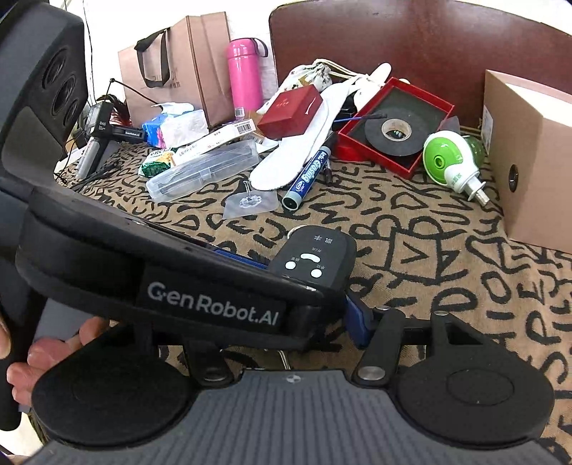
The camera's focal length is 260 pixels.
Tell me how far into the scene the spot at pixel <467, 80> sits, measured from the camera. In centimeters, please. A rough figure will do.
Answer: about 31 cm
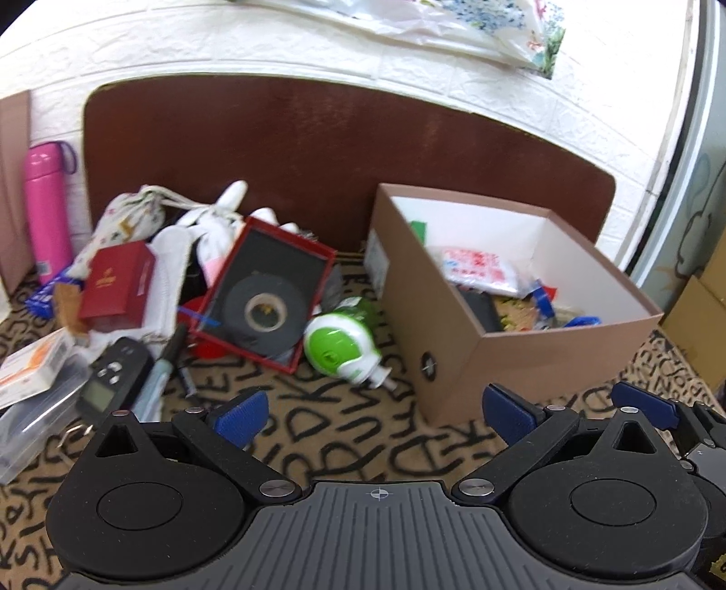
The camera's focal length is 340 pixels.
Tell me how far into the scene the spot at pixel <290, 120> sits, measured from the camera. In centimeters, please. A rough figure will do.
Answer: about 34 cm
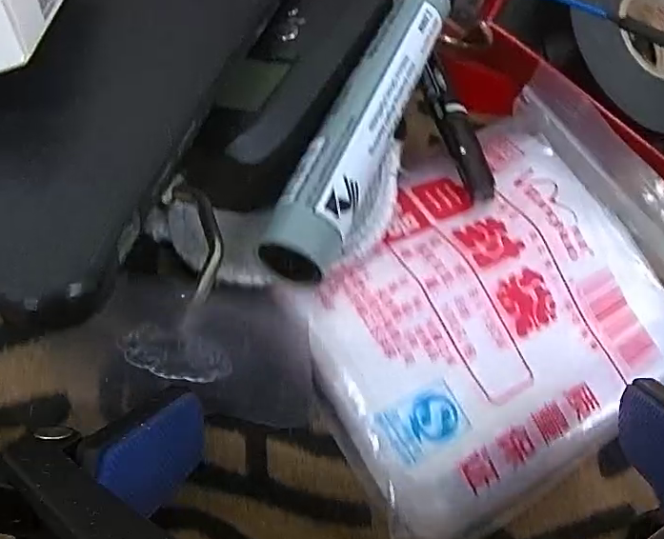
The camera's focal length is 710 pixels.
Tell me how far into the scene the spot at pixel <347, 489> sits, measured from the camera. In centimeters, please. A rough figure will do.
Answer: about 15 cm
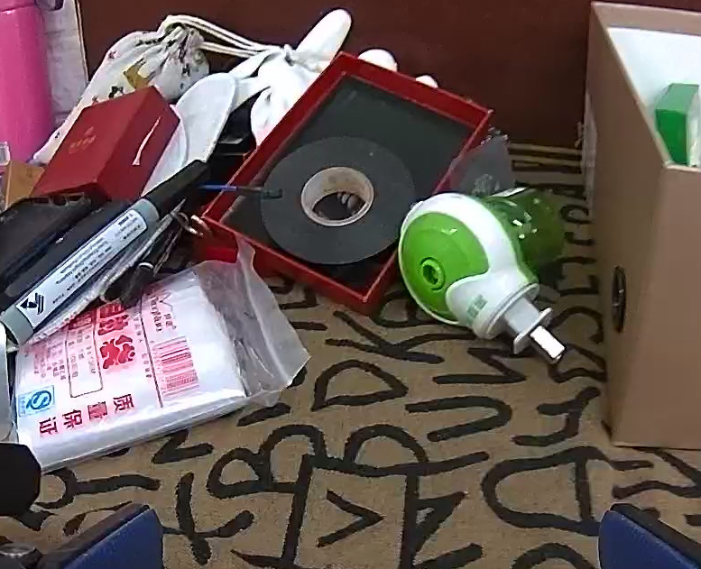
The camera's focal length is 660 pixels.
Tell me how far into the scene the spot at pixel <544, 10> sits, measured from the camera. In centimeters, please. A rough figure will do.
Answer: about 41 cm
